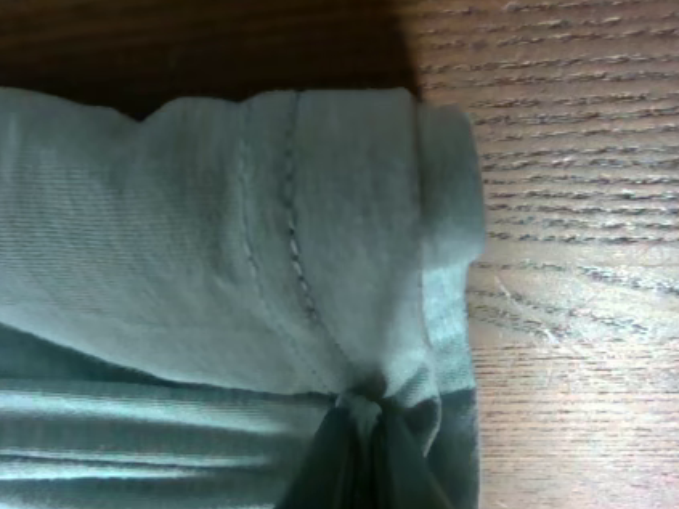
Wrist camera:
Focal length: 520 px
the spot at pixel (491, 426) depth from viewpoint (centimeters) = 12.3
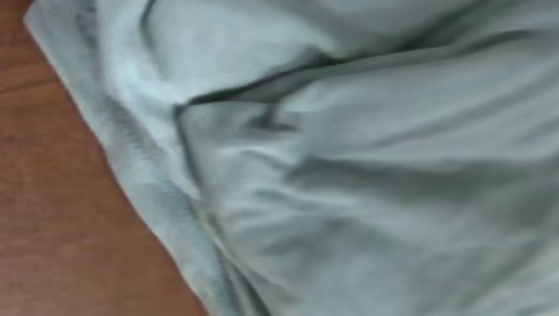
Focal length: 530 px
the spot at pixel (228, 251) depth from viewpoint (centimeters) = 20.5
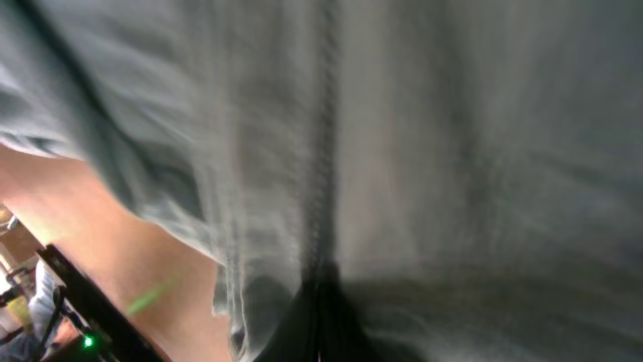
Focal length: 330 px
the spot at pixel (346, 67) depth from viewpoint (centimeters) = 7.1
